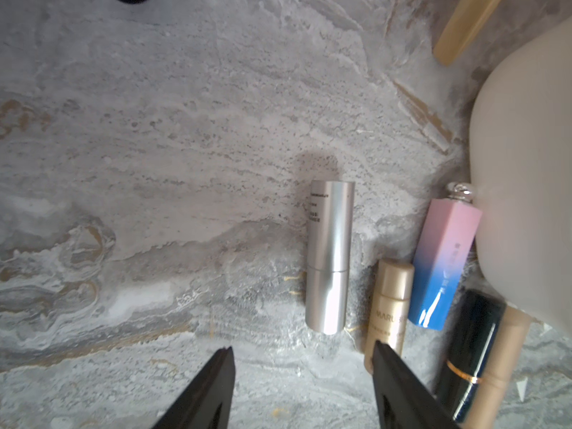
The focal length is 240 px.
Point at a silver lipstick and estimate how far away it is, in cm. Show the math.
Location: (328, 256)
Opposite edges: (307, 256), (349, 258)
Size in pixels = √((349 - 307)² + (258 - 256)²) = 42 px
True size ≈ 2.1 cm
Depth = focal length · true size / size in pixels = 240 · 2.1 / 42 = 12.0 cm
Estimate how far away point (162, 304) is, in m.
0.129
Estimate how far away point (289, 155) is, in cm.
12.9
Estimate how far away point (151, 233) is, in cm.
12.3
